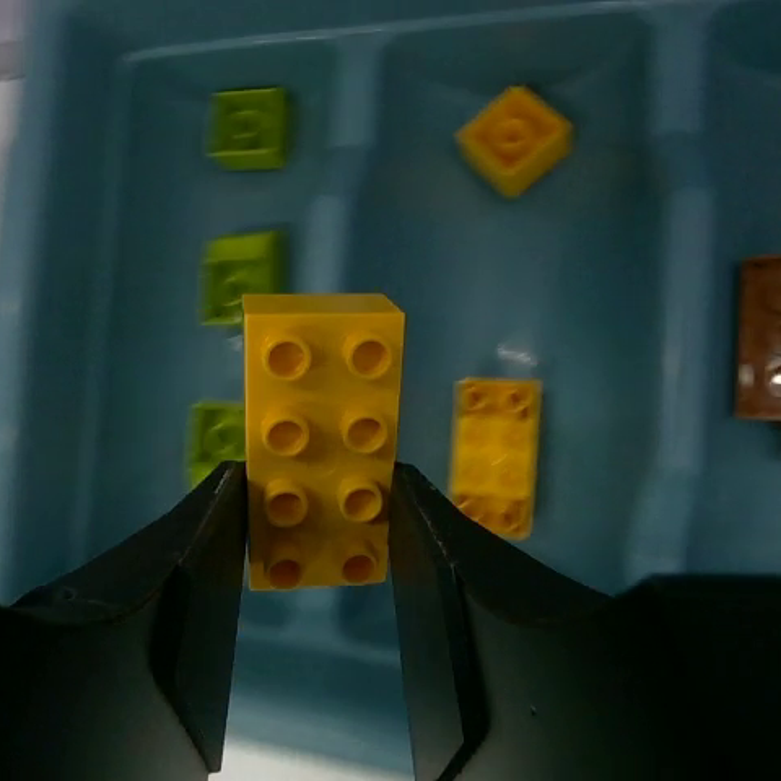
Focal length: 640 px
Which side of the green brick at (218, 422) do I nudge, right or left, so it ends up closer to the middle of the image?
left

To slide the green brick at (218, 422) toward the centre of the photo, which side of it should I push, right or left?
left

